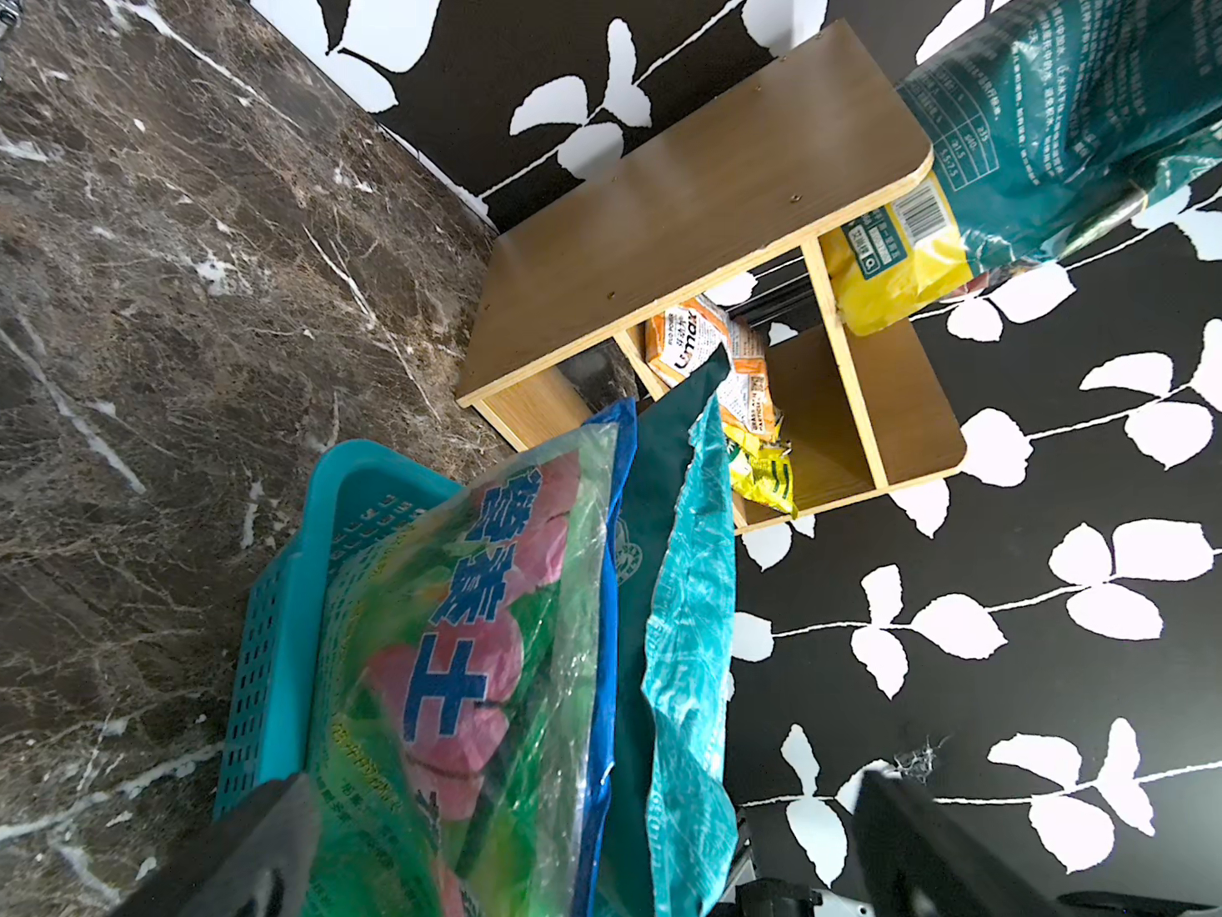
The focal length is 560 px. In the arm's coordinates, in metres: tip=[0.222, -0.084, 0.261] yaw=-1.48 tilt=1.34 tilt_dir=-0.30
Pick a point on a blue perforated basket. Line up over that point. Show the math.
Blue perforated basket: at (372, 491)
Spot straight below the gripper: (1, 877)
Gap right in the picture ≈ 0.035 m
Gap up in the picture ≈ 0.142 m
Picture right, in the arm's axes = (cos(yaw), sin(yaw)) = (cos(-1.48), sin(-1.48)) = (0.091, -0.996)
Picture up, in the arm's axes = (-sin(yaw), cos(yaw)) = (0.996, 0.091)
Move = gap right × picture right + gap up × picture up = 0.035 × (0.091, -0.996) + 0.142 × (0.996, 0.091) = (0.145, -0.022) m
Target = tip + move = (0.222, -0.084) + (0.145, -0.022) = (0.367, -0.106) m
Distance to move = √(0.145² + (-0.022)²) = 0.147 m
Lined up before the move (within 0.02 m)? 0.147 ≥ 0.02, so no
